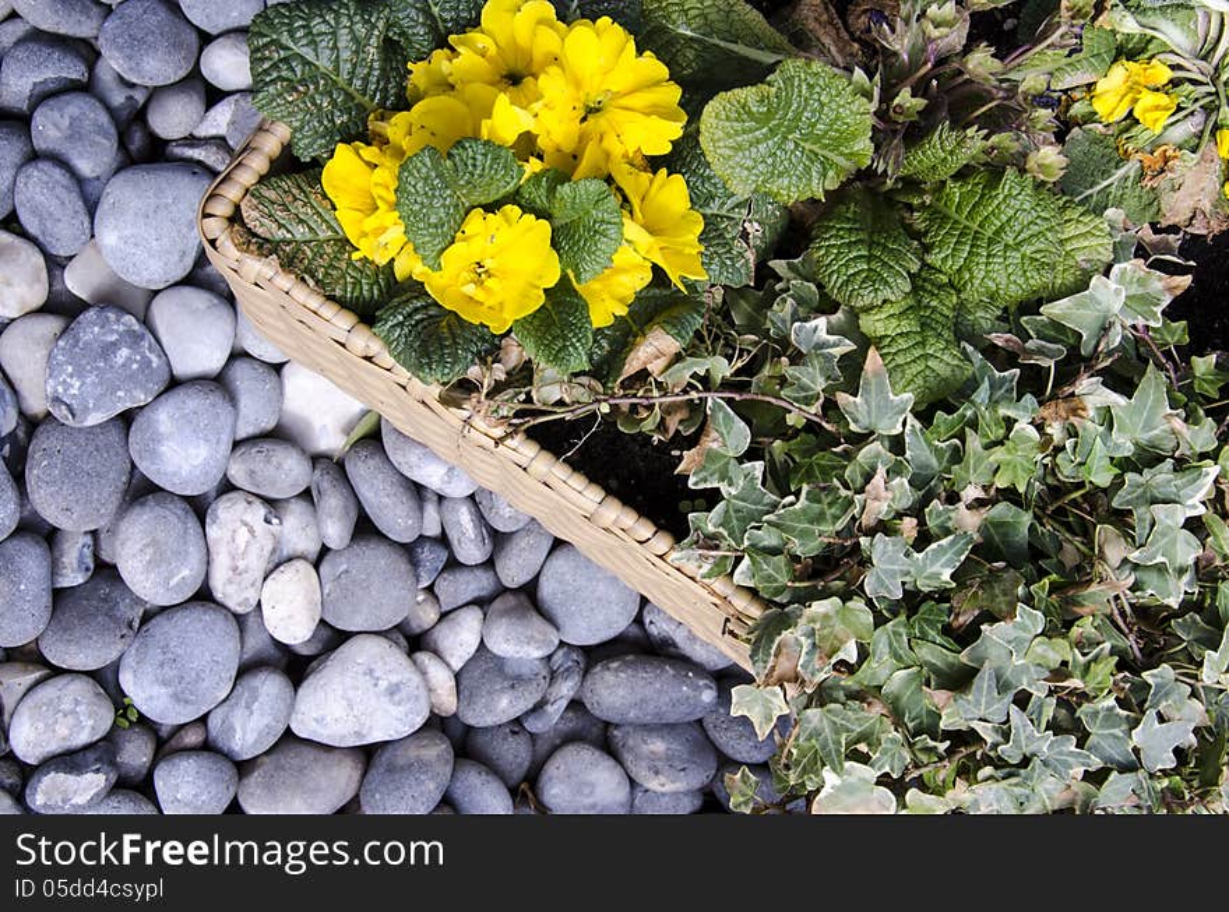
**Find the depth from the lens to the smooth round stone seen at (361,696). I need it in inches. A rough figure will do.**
Roughly 23 in.

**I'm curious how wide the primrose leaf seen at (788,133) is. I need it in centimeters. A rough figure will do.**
Roughly 5 cm.

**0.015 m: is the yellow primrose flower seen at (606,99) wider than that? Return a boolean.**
True

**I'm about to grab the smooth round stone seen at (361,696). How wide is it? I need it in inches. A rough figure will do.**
Roughly 2 in.

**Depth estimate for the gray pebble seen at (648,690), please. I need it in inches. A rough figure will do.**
Roughly 24 in.

